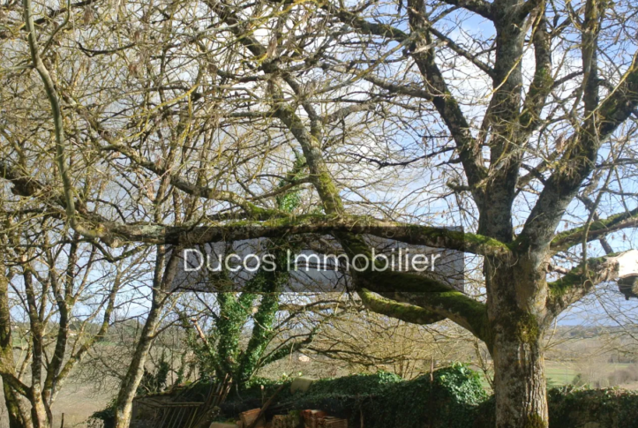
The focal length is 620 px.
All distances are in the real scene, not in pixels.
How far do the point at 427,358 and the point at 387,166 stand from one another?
9.75 metres

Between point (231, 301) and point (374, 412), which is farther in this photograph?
point (231, 301)

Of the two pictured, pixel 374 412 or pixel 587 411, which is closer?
pixel 587 411

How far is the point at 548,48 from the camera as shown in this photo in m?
7.53

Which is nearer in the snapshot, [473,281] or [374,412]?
[473,281]

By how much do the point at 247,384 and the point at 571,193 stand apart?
11.4m

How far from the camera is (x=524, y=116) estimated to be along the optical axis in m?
7.22

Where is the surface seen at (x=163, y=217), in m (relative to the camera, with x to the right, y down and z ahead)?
(-3.00, 0.08, 12.04)

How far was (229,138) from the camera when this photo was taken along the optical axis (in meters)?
9.64

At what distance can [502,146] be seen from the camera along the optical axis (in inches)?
268

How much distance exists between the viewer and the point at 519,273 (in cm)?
705

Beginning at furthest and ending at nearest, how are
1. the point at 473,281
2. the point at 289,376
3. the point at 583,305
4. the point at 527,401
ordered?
the point at 289,376 → the point at 583,305 → the point at 473,281 → the point at 527,401

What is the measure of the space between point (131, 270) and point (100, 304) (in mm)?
1355

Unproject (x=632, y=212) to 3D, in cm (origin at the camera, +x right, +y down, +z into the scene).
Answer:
(349, -1, 698)

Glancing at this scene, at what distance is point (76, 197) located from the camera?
623 centimetres

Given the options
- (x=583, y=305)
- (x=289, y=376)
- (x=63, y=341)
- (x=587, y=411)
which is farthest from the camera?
(x=289, y=376)

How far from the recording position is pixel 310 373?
20337 millimetres

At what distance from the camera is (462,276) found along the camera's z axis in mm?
11292

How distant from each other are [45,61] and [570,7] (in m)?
5.06

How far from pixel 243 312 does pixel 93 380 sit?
6.50 m

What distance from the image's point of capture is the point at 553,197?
6951mm

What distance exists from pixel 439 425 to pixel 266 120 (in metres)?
7.29

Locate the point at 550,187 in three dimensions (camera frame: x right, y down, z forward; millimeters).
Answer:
(2579, -287, 7014)
